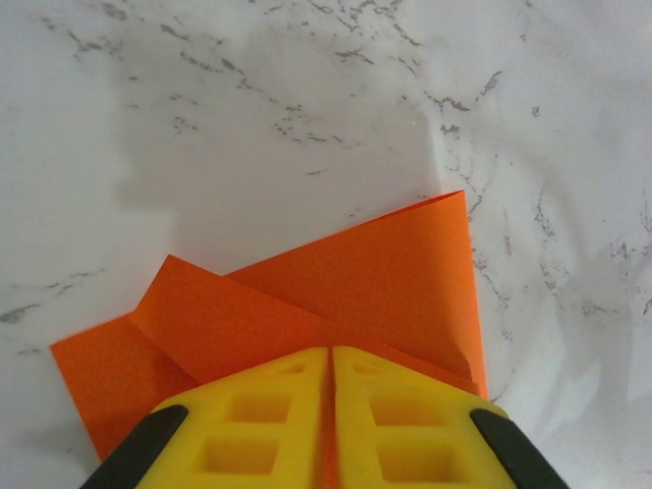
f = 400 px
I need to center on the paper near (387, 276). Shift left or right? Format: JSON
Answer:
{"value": "right"}
